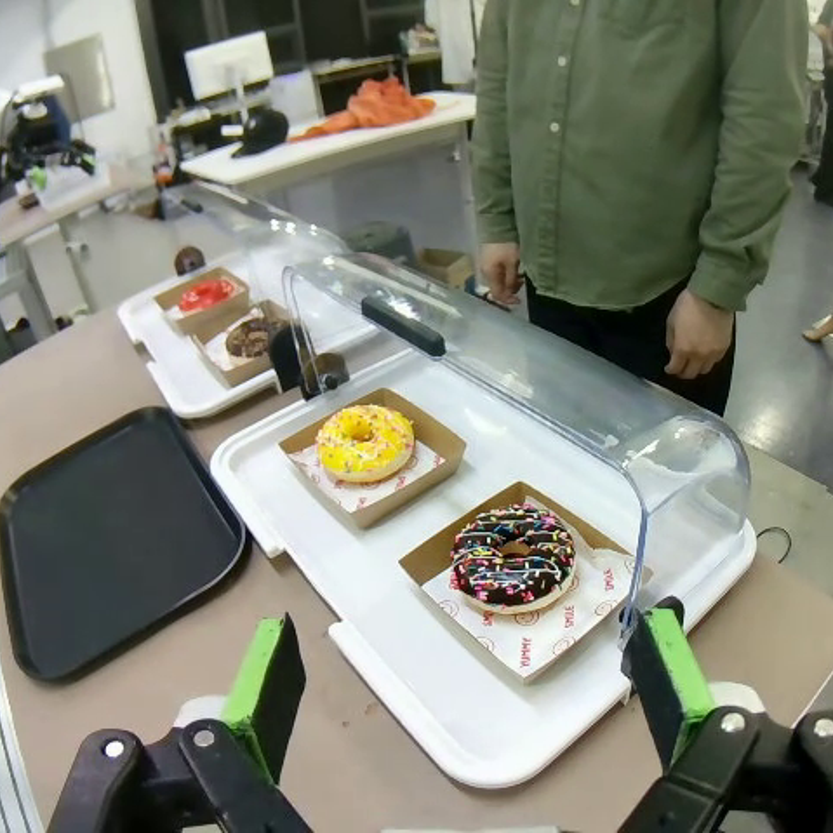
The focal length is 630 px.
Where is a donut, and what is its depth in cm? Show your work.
Pixel: (512, 555)
Edge pixels: (453, 559), (574, 559)
Apparent size = 574 - 453 = 121 px
True size ≈ 9.0 cm
Depth = focal length × true size / apparent size = 630 × 9.0 / 121 = 46.9 cm
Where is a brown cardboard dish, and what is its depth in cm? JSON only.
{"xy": [430, 433], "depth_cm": 60.3}
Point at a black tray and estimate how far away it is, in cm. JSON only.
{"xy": [120, 533], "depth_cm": 55.0}
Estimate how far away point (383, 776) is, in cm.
36.3
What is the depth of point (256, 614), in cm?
47.2
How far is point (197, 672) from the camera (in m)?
0.427
